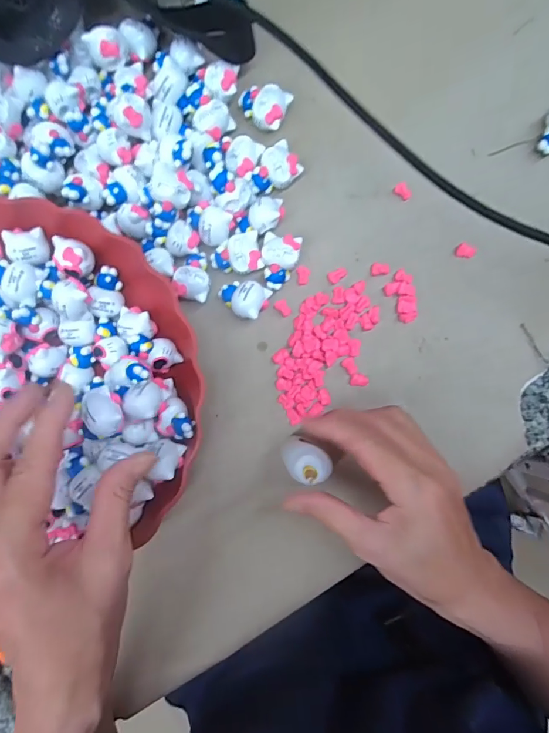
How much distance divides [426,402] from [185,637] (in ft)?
0.790

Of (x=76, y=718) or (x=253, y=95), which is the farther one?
(x=253, y=95)

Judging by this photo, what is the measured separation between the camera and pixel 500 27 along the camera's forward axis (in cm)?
32.7

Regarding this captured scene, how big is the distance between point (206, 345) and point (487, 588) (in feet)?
0.767

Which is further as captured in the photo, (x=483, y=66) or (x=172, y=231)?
(x=483, y=66)

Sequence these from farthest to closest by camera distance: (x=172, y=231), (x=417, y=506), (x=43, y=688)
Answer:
(x=172, y=231) → (x=417, y=506) → (x=43, y=688)

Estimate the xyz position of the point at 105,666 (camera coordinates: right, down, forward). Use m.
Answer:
(-0.078, 0.137, 0.183)

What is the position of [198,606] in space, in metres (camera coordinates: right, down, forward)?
(-0.055, 0.175, 0.297)

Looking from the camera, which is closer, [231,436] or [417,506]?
[417,506]

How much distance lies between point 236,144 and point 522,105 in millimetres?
197

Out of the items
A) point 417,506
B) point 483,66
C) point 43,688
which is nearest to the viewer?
point 43,688

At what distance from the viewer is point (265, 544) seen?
298 millimetres

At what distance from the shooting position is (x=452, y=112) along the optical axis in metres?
0.323

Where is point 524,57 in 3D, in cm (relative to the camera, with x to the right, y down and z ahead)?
(17.0, -20.8, 32.3)

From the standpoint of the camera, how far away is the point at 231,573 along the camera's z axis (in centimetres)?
29.8

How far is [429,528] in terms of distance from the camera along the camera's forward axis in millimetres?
225

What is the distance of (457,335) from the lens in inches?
12.00

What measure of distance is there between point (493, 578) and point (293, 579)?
0.414 ft

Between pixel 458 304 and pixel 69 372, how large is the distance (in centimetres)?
26.6

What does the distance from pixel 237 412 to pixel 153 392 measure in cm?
7.3

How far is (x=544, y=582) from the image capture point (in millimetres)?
1071

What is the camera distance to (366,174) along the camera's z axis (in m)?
0.319

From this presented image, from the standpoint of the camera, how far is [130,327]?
0.288 meters
